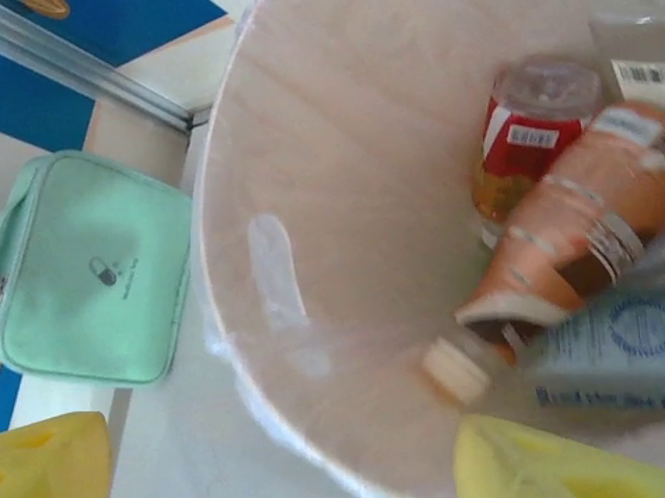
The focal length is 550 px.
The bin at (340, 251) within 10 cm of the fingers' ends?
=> no
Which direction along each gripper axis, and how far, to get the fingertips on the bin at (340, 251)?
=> 3.3 cm right, 6.7 cm down, 19.8 cm forward
